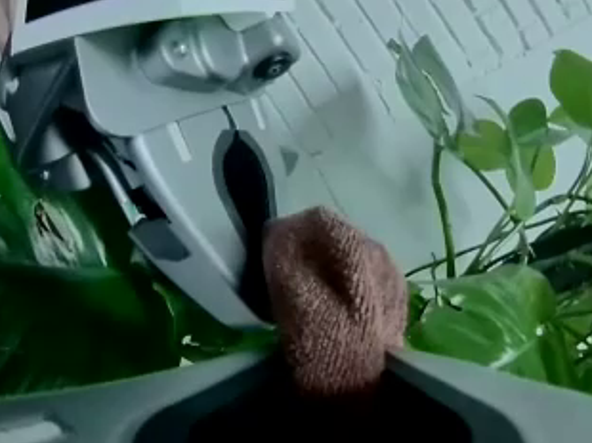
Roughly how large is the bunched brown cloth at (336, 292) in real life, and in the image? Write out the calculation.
True size ≈ 5.4 cm
Edge pixels: (310, 208), (368, 396)
Size in the image = √((368 − 310)² + (396 − 208)²) = 197 px
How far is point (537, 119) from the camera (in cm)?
31.0
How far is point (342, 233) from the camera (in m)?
0.078
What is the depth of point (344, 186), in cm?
61.7
